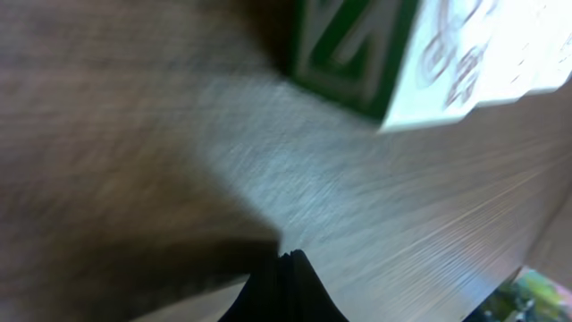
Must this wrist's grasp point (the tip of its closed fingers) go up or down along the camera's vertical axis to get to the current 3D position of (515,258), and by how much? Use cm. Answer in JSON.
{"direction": "down", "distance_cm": 12.0}

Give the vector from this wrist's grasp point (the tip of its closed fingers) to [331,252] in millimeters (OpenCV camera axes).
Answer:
(18, 2, 20)

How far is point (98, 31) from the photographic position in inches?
1.78

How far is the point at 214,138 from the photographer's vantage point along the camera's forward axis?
0.212 ft

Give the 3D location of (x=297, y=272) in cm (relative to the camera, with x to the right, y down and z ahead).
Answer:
(0.2, 2.8, 7.5)

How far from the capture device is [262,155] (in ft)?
0.24

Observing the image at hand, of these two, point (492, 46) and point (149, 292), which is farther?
point (149, 292)

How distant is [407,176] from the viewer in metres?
0.12

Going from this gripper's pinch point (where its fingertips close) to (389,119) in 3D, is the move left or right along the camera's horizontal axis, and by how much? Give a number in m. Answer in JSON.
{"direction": "right", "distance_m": 0.017}

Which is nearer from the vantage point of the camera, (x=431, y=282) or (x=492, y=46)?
(x=492, y=46)

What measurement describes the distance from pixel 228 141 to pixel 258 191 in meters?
0.02

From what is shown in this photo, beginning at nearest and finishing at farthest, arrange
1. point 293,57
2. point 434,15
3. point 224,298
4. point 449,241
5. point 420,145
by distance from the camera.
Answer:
point 434,15 → point 293,57 → point 224,298 → point 420,145 → point 449,241

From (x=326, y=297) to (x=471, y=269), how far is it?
0.30 meters

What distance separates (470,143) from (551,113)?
0.392 ft

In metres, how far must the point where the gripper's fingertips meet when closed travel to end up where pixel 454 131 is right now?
0.10

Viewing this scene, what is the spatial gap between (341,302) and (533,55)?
0.410 ft

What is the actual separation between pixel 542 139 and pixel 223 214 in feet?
0.87

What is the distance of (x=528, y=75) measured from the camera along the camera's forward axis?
7.0 centimetres

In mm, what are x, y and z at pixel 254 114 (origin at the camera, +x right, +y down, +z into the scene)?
(-8, -11, 68)

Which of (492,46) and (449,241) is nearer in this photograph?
(492,46)

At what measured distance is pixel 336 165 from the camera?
0.304 ft

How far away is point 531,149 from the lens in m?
0.22

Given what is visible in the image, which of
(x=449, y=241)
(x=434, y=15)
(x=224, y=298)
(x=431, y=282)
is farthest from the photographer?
(x=431, y=282)

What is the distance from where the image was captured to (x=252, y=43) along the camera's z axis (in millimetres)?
60

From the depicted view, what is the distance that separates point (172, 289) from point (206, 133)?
0.145ft

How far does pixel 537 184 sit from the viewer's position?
0.30 meters

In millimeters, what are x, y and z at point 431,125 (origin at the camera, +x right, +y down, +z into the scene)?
(58, -15, 117)
